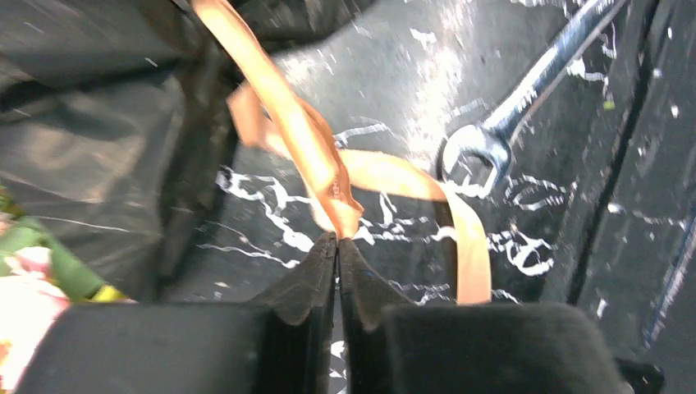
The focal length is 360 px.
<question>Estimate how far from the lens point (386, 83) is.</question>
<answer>It's about 23.6cm away.</answer>
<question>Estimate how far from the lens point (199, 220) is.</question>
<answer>It's about 23.5cm away.</answer>
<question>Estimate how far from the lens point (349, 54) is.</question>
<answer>It's about 23.3cm away.</answer>
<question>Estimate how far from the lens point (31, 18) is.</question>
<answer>It's about 14.9cm away.</answer>
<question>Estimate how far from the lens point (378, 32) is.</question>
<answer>It's about 23.1cm away.</answer>
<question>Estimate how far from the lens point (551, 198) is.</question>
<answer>It's about 25.3cm away.</answer>
